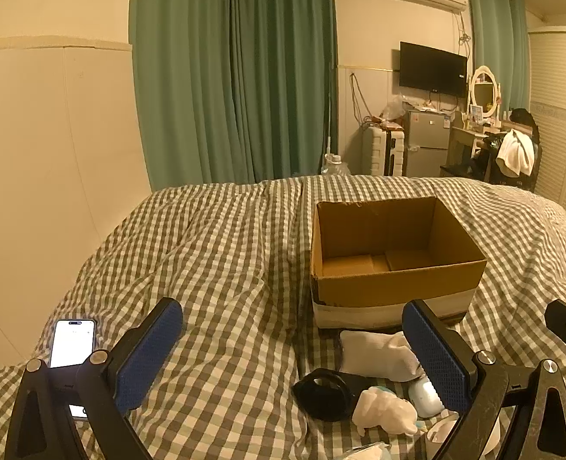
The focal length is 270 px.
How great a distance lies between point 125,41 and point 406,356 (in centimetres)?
108.9

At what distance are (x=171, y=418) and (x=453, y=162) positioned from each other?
2528 millimetres

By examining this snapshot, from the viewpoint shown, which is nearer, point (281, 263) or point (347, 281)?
point (347, 281)

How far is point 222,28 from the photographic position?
177.4 centimetres

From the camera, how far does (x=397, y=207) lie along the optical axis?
430 millimetres

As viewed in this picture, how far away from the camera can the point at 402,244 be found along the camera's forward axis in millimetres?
460

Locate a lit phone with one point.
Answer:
(72, 341)

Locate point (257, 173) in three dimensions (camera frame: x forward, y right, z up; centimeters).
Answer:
(265.5, -26.1, 56.5)

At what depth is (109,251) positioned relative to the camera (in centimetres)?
52.5

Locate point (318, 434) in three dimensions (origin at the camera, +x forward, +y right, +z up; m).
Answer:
(0.206, 0.033, -0.203)

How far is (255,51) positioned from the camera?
2053 mm

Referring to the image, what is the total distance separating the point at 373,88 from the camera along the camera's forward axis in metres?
2.096

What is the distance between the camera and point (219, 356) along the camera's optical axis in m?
0.251

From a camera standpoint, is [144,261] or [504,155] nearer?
[144,261]

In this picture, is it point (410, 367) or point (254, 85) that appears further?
point (254, 85)

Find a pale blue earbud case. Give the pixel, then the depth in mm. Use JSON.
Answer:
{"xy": [425, 398], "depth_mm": 214}

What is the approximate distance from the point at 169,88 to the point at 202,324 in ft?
3.872

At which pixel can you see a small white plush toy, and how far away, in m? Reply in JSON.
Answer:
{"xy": [384, 410], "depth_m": 0.197}

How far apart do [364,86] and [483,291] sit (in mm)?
2296

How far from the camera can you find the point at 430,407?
204 mm
